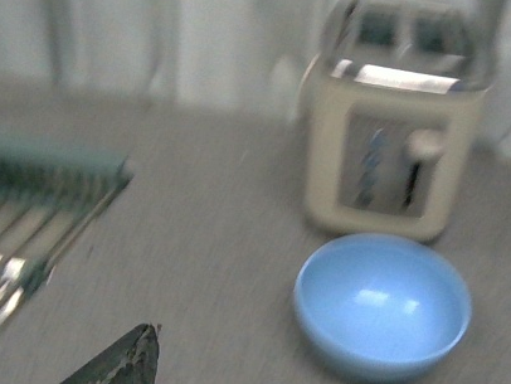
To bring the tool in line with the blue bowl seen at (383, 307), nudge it right.
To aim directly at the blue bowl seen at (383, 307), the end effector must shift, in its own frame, down.
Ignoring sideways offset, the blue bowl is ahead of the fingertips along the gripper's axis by 0.287 meters.
